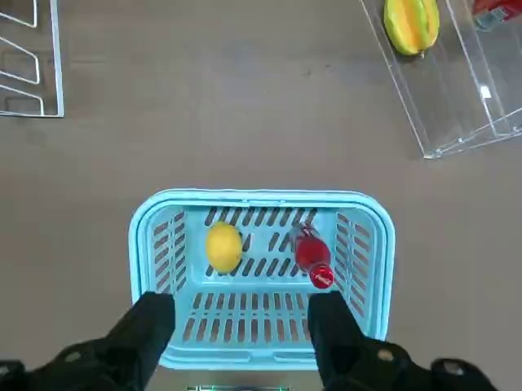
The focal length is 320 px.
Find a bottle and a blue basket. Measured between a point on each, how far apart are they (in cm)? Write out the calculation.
Bottle: at (311, 252), depth ≈ 43.4 cm
Blue basket: at (241, 318), depth ≈ 48.3 cm
Difference in the image plane ≈ 14.8 cm
Depth difference = 48.3 - 43.4 = 4.9 cm
Total distance = √(difference in the image plane² + depth difference²) = √(14.8² + 4.9²) = 15.6 cm
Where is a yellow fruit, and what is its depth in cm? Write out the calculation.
Position in the image: (223, 239)
Edges: (223, 222), (223, 273)
Size in the image = 273 - 222 = 51 px
True size ≈ 8.3 cm
Depth = focal length · true size / size in the image = 320 · 8.3 / 51 = 52.1 cm
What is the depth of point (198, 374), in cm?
60.5
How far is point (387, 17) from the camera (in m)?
0.468
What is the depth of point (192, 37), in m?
0.507
